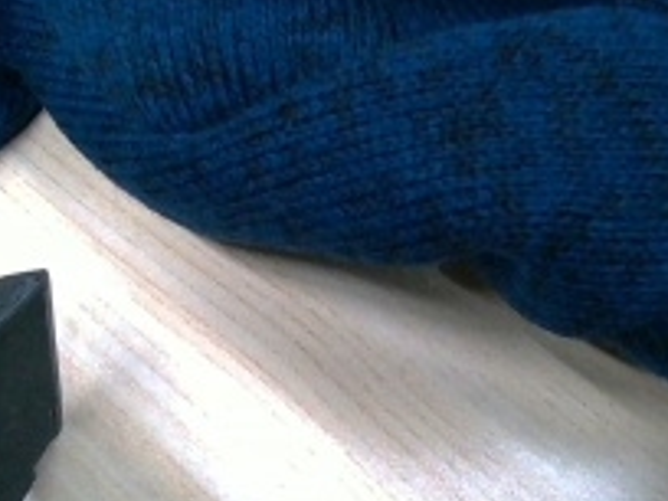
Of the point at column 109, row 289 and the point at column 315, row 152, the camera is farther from the point at column 109, row 289.
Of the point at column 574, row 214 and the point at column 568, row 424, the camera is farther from the point at column 568, row 424.
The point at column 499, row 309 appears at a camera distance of eleven centimetres.
